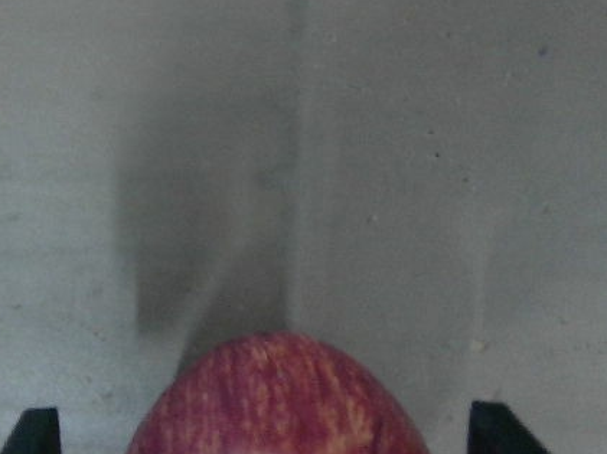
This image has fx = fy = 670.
Where along the depth axis is the apple, counting from the camera? Roughly is fine. Write numbers in words.
Ten centimetres
